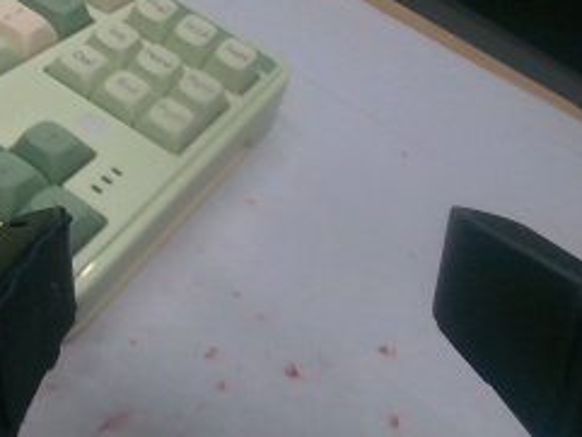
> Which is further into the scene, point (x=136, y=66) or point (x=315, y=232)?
point (x=315, y=232)
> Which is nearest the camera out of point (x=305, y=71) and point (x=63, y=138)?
point (x=63, y=138)
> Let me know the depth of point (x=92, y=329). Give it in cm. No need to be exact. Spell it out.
fifteen centimetres
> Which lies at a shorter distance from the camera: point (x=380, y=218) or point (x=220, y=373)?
point (x=220, y=373)
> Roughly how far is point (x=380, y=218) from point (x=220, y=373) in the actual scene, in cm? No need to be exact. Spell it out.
eleven centimetres
